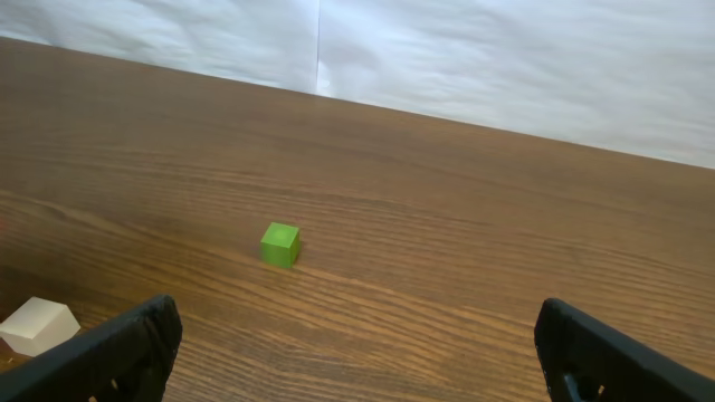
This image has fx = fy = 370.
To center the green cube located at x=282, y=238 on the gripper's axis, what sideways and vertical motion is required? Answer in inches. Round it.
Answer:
left: 3 and down: 4
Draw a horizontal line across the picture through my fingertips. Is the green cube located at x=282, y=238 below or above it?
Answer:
above
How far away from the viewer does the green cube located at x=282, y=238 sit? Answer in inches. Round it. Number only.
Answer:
13
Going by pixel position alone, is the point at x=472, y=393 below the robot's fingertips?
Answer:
yes
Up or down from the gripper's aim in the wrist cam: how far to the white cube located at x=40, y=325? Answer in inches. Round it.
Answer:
down: 4
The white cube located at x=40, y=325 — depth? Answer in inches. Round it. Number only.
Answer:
9
